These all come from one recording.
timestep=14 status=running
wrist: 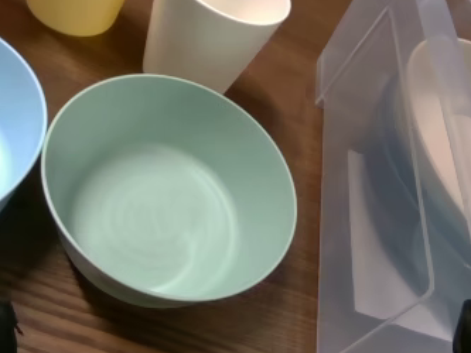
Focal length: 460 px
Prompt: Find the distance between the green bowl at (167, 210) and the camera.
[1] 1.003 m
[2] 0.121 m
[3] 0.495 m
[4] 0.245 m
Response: 4

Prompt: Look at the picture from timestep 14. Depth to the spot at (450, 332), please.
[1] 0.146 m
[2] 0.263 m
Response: 1

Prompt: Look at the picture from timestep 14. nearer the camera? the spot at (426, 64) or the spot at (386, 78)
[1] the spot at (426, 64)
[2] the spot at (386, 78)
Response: 1

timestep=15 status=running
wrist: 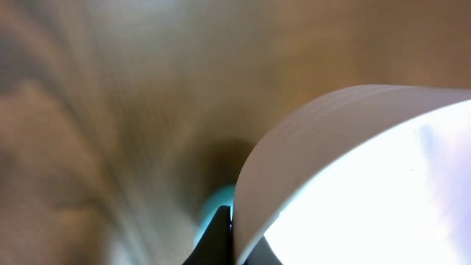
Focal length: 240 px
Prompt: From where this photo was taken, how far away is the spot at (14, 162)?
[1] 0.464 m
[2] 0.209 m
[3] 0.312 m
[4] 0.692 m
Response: 2

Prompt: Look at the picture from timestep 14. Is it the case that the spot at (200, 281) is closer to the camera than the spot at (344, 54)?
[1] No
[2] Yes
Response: 2

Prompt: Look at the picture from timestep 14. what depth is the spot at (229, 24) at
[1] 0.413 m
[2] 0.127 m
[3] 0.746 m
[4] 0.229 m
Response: 4

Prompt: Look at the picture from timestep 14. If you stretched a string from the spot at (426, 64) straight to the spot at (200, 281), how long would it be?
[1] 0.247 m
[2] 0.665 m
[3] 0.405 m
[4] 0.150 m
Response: 4

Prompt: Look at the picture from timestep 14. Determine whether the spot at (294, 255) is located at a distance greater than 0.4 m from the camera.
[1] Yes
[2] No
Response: 2

